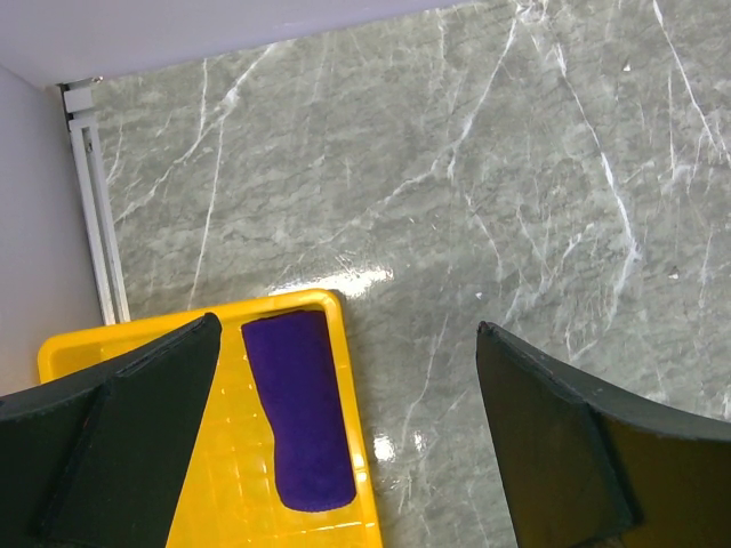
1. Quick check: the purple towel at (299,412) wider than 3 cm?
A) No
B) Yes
B
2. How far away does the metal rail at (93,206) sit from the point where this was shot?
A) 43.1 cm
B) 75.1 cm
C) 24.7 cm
A
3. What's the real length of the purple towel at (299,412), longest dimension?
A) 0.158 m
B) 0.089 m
A
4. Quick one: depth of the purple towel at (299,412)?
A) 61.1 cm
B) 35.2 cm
B
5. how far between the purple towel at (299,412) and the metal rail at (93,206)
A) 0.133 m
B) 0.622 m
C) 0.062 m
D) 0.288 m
D
